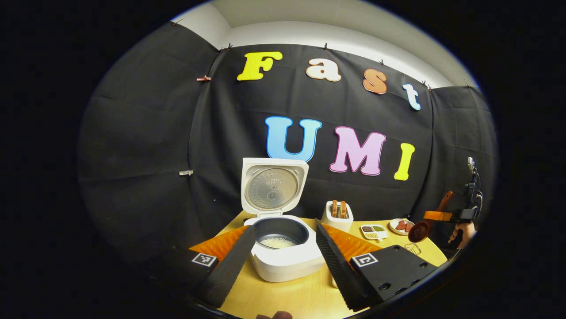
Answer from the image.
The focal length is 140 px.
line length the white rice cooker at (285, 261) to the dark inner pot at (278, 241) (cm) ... 23.6
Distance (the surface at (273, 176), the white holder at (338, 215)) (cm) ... 35.9
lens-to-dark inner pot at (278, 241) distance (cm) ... 48.5
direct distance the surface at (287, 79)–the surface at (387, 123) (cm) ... 72.1
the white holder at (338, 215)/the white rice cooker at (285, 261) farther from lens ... white holder
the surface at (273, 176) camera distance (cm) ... 48.0
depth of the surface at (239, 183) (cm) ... 86.2
